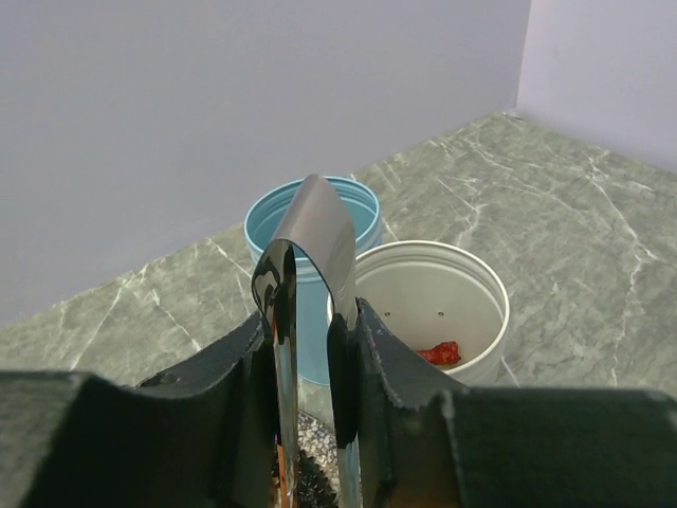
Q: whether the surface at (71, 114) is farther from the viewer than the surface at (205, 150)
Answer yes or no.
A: No.
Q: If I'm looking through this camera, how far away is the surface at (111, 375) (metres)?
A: 0.415 meters.
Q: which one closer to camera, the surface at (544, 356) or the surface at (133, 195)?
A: The surface at (544, 356).
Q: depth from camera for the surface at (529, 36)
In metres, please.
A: 0.703 meters.
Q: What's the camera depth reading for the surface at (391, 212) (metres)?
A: 0.567 meters.
